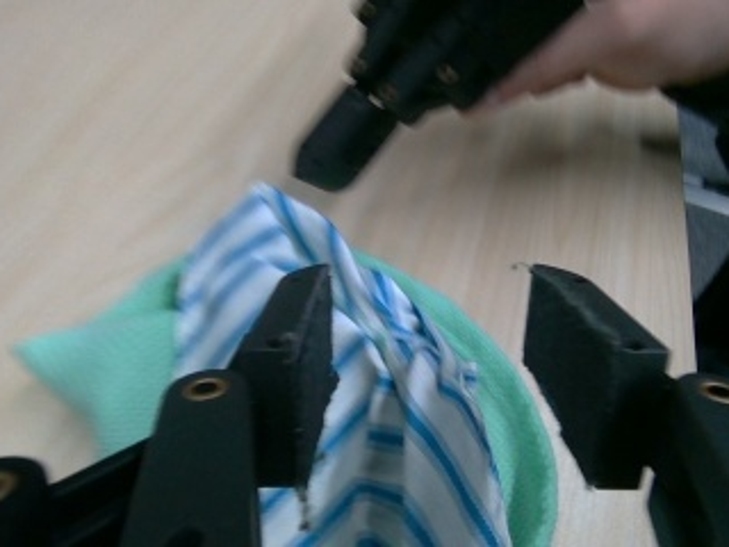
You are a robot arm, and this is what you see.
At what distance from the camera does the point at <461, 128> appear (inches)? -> 11.3 in.
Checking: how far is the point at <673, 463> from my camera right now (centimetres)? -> 6.5 cm.
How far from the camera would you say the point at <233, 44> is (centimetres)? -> 31.2 cm.
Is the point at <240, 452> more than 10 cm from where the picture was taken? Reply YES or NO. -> NO.
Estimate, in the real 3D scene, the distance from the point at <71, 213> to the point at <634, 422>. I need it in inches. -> 9.4 in.
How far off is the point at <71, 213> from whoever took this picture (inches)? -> 9.0 in.
